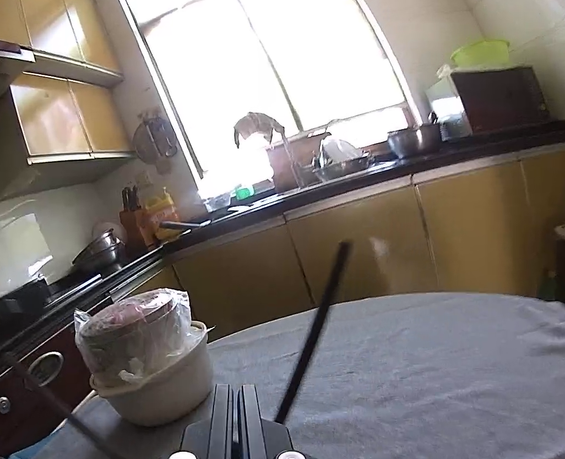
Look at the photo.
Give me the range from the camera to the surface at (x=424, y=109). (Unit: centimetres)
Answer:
148.7 cm.
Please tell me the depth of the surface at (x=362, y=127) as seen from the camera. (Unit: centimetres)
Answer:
About 160.4 cm from the camera.
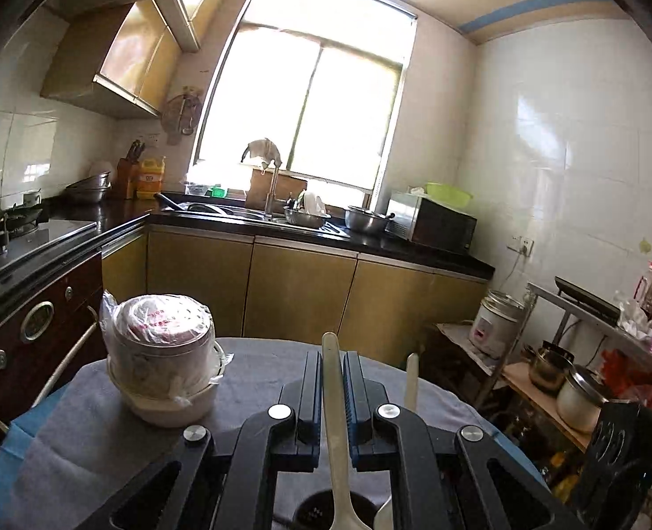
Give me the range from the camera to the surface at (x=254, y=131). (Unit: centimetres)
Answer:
143.9 cm.
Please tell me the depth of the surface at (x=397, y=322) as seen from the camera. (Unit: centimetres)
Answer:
About 128.0 cm from the camera.
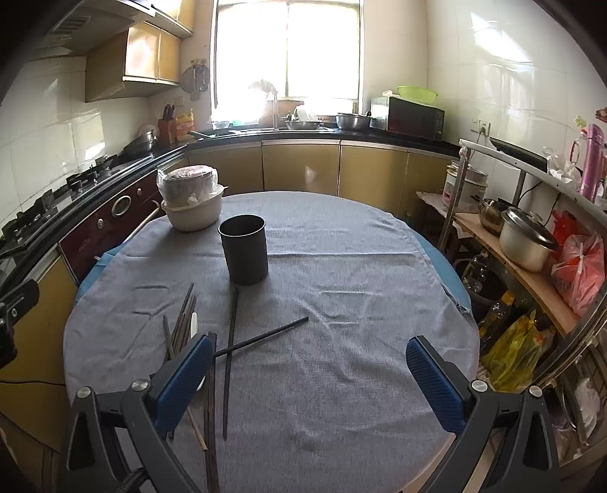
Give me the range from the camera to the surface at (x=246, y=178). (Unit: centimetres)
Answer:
120.9 cm.
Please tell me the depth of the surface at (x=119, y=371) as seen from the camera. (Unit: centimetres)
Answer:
About 24.2 cm from the camera.
